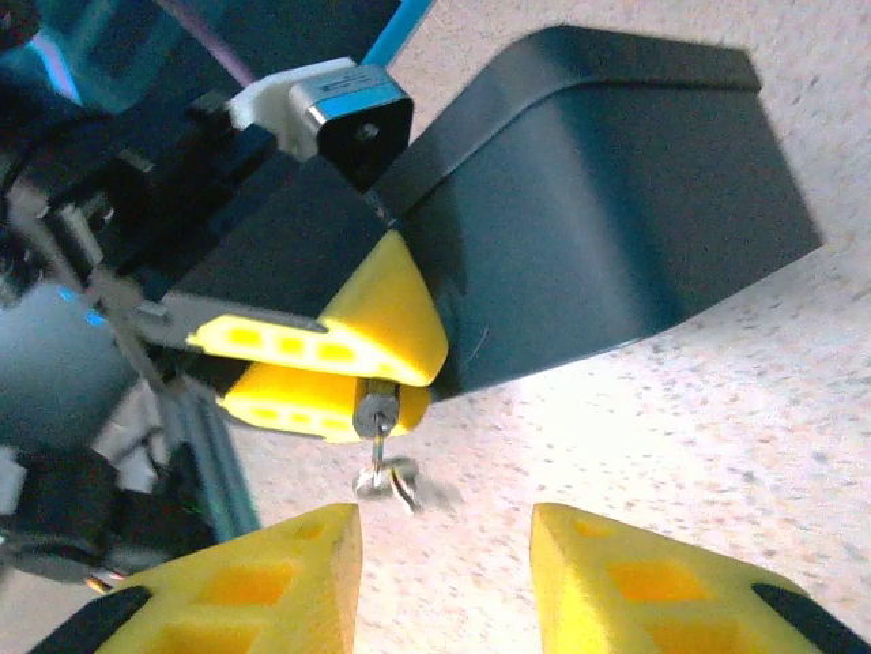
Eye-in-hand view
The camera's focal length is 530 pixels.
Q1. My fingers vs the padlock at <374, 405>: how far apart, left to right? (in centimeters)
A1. About 1.9 centimeters to the left.

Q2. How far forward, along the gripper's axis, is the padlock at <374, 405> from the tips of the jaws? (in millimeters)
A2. About 59 millimeters along the axis.

